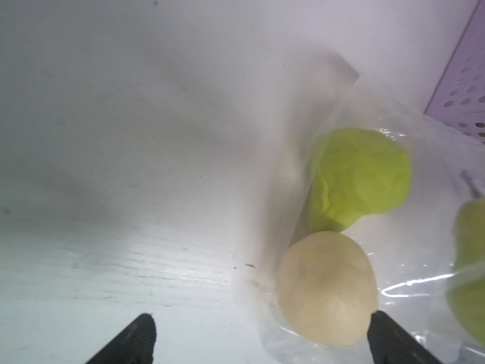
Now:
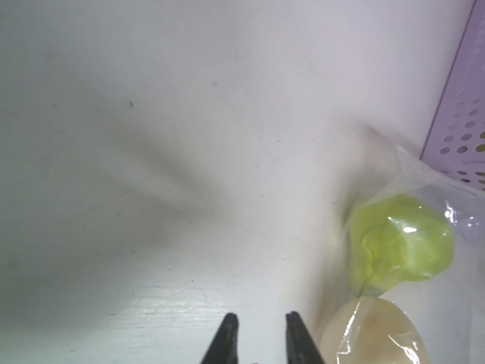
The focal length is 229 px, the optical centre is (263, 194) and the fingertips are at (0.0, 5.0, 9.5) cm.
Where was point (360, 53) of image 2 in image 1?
out of view
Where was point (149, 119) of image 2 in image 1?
[169, 20]
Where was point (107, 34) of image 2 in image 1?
out of view
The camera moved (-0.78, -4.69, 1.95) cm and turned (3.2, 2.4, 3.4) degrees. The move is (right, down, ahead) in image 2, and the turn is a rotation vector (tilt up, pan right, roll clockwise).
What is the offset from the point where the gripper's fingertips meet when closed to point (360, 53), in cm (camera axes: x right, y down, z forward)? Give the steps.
In image 1: out of view, so can't triangulate
Depth by eye ≈ 18.9 cm
Right of the camera ≈ 8.1 cm
Down from the camera ≈ -10.9 cm
From the fingertips = (right, down, depth) - fingertips = (8.1, -10.9, 18.9) - (0.0, 5.0, 9.5) = (8.1, -15.9, 9.4) cm
Between the fingers? no
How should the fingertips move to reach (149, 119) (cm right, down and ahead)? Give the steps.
In image 1: (169, 20)
Lens distortion: small, but non-square pixels can throw off triangulation
Depth by eye ≈ 11.2 cm
Right of the camera ≈ -5.6 cm
Down from the camera ≈ -3.4 cm
From the fingertips = (right, down, depth) - fingertips = (-5.6, -3.4, 11.2) - (0.0, 5.0, 9.5) = (-5.6, -8.4, 1.7) cm
Between the fingers? no
